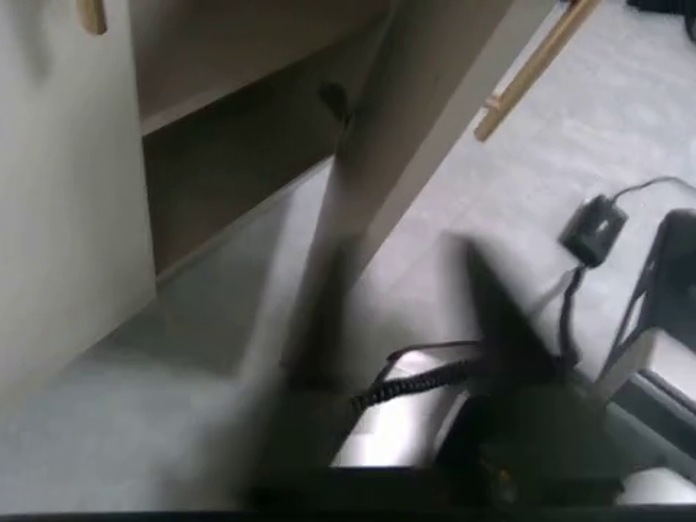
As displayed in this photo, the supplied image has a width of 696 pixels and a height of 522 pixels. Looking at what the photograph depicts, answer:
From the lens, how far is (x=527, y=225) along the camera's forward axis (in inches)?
41.16

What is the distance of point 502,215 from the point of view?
102.8cm

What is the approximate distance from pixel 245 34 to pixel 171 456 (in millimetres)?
522

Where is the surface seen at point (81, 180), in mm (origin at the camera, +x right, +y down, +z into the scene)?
(-184, -56, 337)

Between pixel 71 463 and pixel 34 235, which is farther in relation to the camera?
pixel 71 463

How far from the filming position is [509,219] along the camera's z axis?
1.03 metres

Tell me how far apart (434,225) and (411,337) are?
247mm

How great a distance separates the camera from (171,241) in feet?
2.08

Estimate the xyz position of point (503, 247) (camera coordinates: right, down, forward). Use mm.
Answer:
(334, -30, 998)

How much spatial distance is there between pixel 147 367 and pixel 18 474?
179 mm

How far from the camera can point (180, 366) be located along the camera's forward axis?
26.72 inches

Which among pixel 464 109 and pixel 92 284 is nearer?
pixel 464 109

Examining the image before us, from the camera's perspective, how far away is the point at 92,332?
53.5 cm

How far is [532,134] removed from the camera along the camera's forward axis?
119.4 cm

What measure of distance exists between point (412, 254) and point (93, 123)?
656 millimetres

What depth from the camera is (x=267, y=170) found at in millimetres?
735

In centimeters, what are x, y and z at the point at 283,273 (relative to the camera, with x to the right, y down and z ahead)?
(-10.3, 2.0, 77.4)

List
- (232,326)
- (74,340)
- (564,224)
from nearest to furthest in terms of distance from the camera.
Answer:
(74,340) → (232,326) → (564,224)

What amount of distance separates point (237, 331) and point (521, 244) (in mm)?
633

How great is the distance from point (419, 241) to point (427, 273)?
2.62 inches

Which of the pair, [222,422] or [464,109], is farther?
[222,422]

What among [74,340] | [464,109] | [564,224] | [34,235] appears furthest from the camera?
[564,224]

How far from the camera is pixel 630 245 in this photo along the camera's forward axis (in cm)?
116.5
